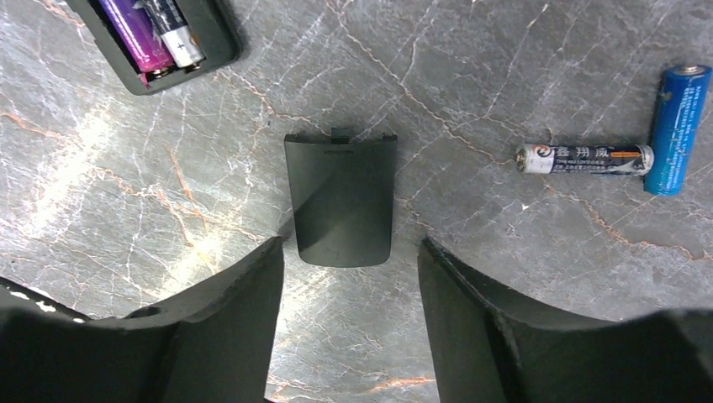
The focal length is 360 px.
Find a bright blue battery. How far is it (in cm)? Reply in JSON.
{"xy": [687, 79], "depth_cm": 10.3}
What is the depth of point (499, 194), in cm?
13.7
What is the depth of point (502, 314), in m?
0.07
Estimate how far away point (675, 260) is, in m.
0.15
